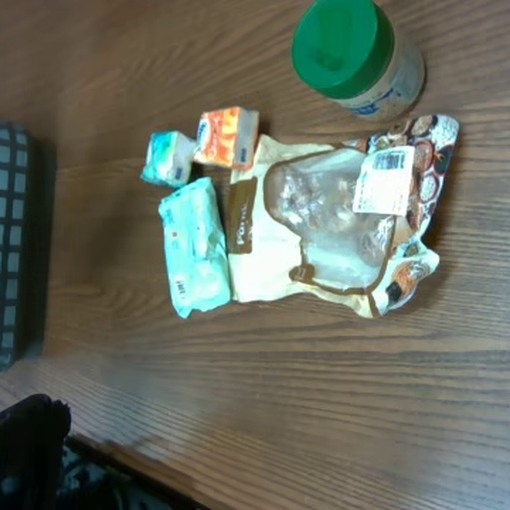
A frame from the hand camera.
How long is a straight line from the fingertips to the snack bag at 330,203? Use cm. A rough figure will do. 28
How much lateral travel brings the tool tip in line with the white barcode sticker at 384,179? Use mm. right: 58
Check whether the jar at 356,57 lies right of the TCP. Yep.
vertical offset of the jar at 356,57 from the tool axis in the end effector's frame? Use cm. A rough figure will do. up: 6
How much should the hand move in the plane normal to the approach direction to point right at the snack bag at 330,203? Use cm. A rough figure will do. right: 2 and down: 4
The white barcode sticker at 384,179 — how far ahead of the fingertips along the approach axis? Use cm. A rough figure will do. 25
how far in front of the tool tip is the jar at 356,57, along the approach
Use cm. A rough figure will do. 24
